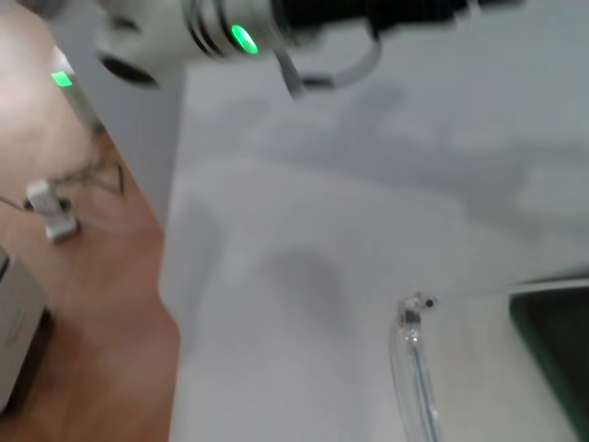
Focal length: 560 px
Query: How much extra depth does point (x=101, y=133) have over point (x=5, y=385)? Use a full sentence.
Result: The distance from the camera to point (x=101, y=133) exceeds that to point (x=5, y=385) by 894 millimeters.
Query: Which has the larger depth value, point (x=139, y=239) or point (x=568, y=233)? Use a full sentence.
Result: Between point (x=139, y=239) and point (x=568, y=233), the more distant from the lens is point (x=139, y=239).
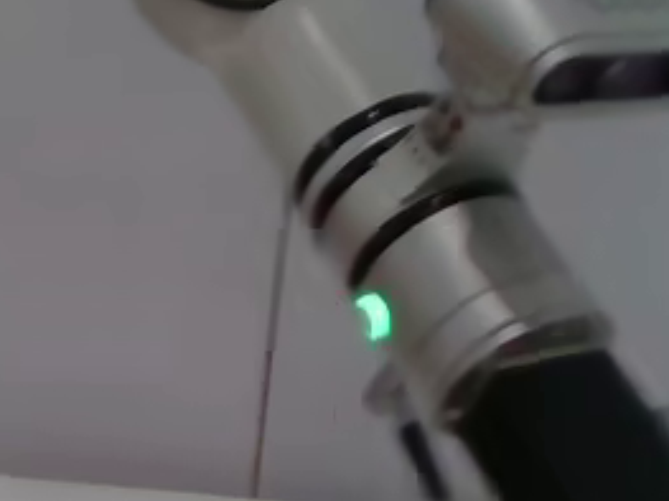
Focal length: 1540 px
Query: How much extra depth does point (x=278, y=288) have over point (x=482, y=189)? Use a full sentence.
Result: The distance from the camera to point (x=278, y=288) exceeds that to point (x=482, y=189) by 312 millimeters.
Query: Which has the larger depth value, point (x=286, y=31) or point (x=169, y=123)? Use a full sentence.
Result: Between point (x=286, y=31) and point (x=169, y=123), the more distant from the lens is point (x=169, y=123).
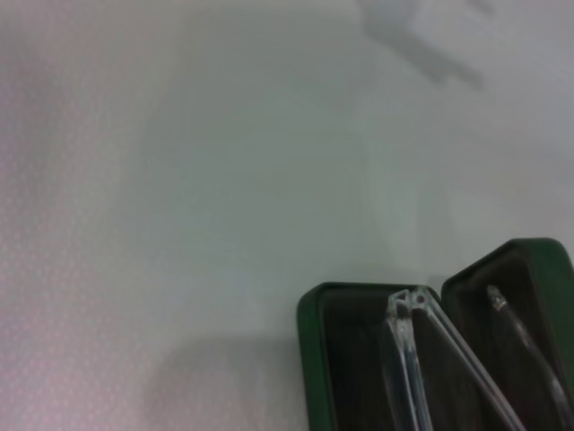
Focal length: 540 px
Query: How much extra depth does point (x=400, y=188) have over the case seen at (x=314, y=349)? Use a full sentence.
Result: The distance from the camera to point (x=400, y=188) exceeds that to the case seen at (x=314, y=349) by 71 millimeters.
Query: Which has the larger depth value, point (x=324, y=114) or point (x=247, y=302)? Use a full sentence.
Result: Between point (x=324, y=114) and point (x=247, y=302), the more distant from the lens is point (x=324, y=114).
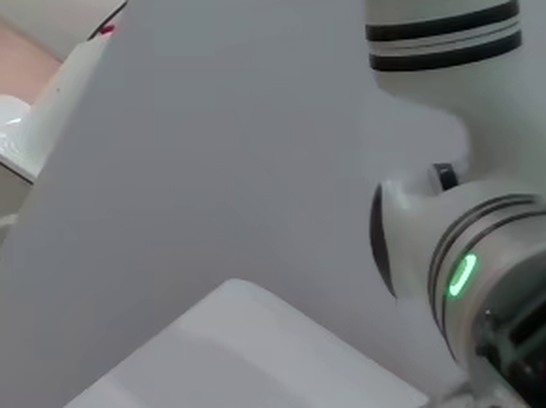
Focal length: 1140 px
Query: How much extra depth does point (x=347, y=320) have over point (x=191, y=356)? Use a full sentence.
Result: The distance from the camera to point (x=347, y=320) exceeds that to point (x=191, y=356) by 169 millimeters.
